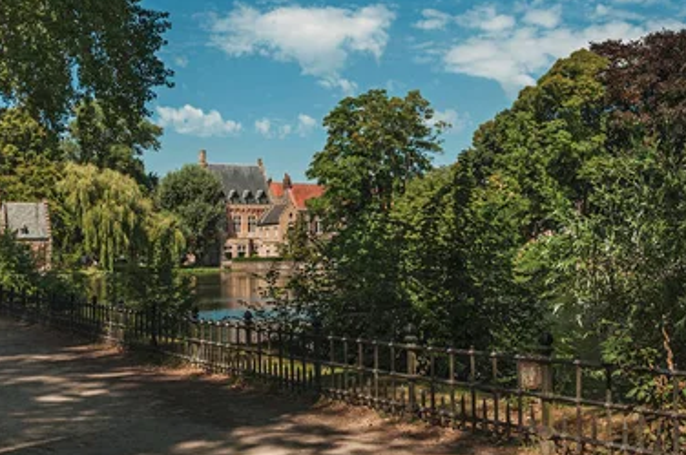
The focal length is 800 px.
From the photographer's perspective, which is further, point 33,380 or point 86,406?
point 33,380

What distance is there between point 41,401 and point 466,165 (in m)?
6.98

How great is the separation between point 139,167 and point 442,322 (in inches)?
2376

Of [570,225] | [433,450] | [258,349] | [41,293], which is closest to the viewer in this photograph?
[433,450]

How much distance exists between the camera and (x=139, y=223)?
46.8 m

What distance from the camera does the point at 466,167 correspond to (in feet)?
40.8

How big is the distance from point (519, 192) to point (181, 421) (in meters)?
21.1

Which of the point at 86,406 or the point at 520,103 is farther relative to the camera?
the point at 520,103

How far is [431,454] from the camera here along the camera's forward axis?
7664 millimetres

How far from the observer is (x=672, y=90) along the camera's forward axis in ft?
107

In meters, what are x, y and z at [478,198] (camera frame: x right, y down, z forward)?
(2.42, -0.52, 14.14)

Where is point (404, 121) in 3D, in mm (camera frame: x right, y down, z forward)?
(2911, -5024, 37852)

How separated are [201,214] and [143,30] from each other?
5653 centimetres

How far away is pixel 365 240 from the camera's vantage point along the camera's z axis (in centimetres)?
1100

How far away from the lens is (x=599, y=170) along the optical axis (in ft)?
33.6

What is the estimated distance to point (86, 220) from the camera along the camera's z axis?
147 feet

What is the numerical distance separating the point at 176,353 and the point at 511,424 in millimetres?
7601

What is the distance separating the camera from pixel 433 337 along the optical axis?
35.4 ft

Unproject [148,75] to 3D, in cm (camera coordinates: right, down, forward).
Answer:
(-475, -373, 2007)

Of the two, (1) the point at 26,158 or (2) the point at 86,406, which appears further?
(1) the point at 26,158

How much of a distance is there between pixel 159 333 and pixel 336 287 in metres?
4.64

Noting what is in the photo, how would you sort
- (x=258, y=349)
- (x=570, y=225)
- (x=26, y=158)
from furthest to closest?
(x=26, y=158) > (x=258, y=349) > (x=570, y=225)

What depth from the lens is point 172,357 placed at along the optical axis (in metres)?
14.0
